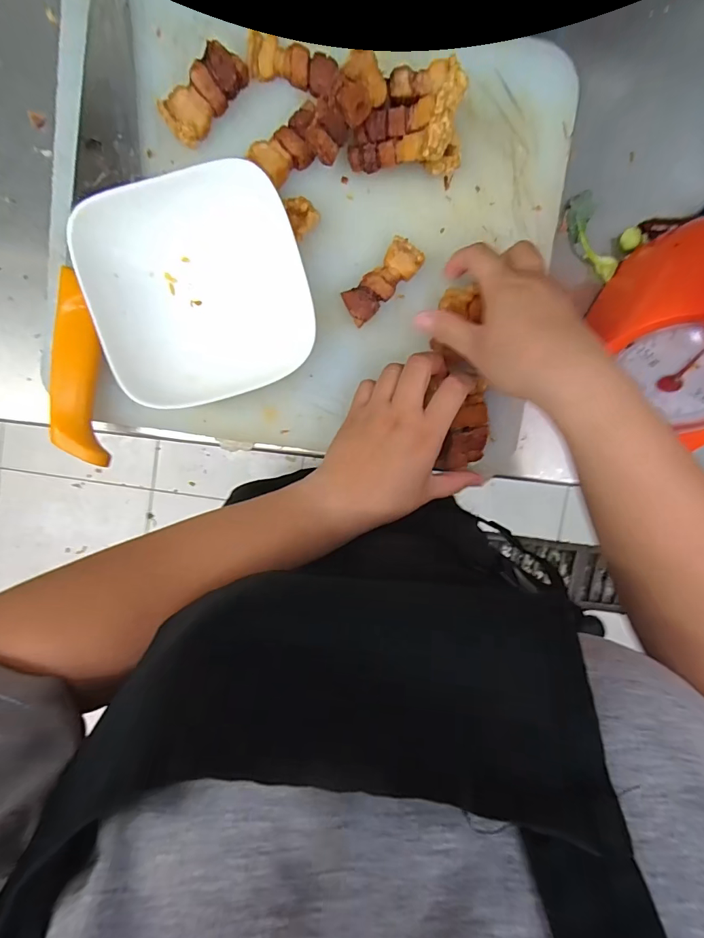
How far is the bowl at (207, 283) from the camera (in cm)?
31.3
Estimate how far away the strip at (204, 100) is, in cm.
30.8
